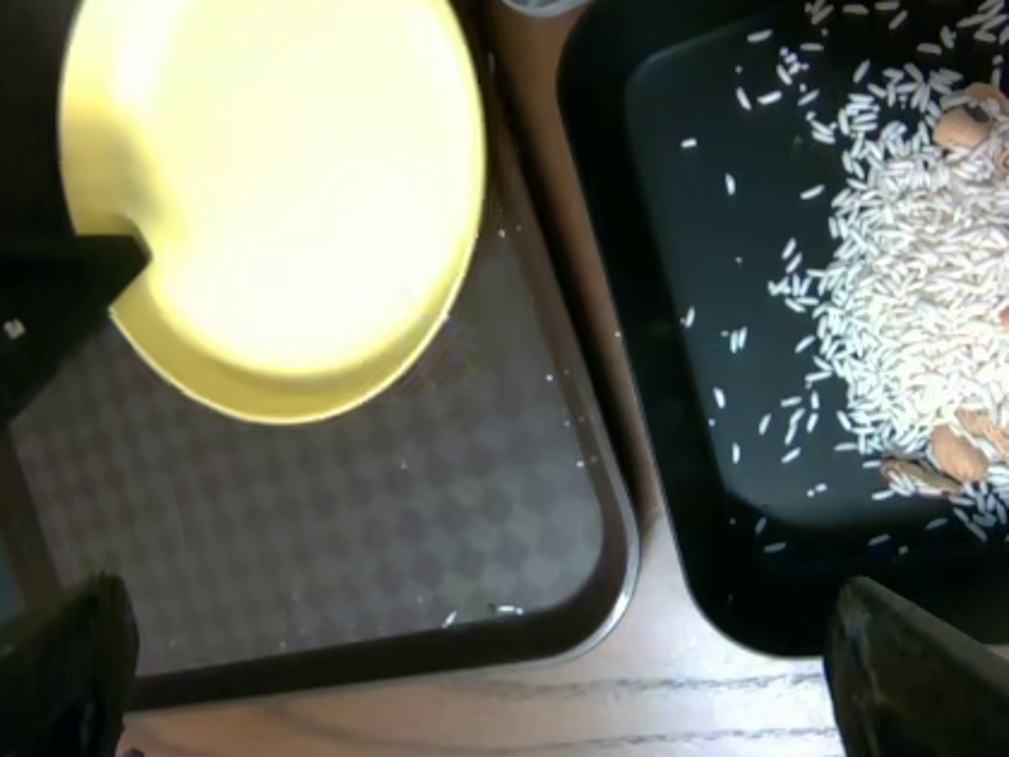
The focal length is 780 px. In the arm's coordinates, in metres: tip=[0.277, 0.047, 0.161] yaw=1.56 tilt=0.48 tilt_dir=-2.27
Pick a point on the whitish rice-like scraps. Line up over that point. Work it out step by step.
Whitish rice-like scraps: at (981, 267)
Where the gripper would land: (662, 418)
Gap right in the image ≈ 0.082 m
Gap up in the image ≈ 0.046 m
Image right, in the arm's axes = (cos(yaw), sin(yaw)) = (cos(1.56), sin(1.56)) = (0.011, 1.000)
Image up, in the arm's axes = (-sin(yaw), cos(yaw)) = (-1.000, 0.011)
Move = gap right * image right + gap up * image up = 0.082 * (0.011, 1.000) + 0.046 * (-1.000, 0.011) = (-0.045, 0.083) m
Target = tip + move = (0.277, 0.047) + (-0.045, 0.083) = (0.232, 0.130) m
Length of the move = sqrt((-0.045)^2 + 0.083^2) = 0.094 m
Already lined up (within 0.02 m)? 0.094 >= 0.02, so no
